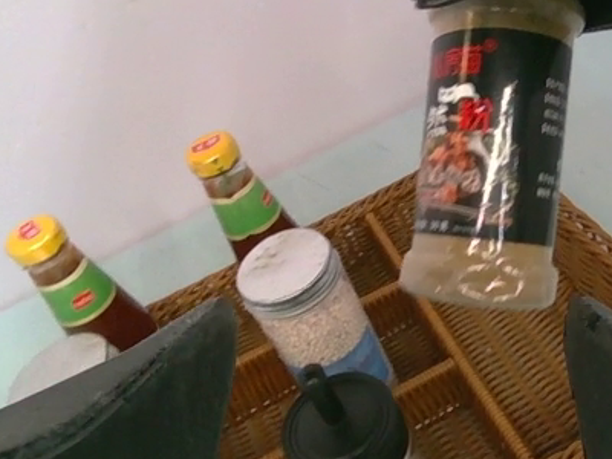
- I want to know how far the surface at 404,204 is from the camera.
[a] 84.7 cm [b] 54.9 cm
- b
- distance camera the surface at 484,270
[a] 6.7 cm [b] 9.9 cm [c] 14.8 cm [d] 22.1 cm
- c
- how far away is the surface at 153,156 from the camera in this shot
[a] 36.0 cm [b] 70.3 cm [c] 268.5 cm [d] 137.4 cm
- b
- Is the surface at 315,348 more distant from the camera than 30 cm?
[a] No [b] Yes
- b
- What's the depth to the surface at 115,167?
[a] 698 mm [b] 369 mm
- a
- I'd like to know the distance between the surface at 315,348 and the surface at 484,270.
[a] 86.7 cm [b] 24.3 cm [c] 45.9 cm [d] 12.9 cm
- b
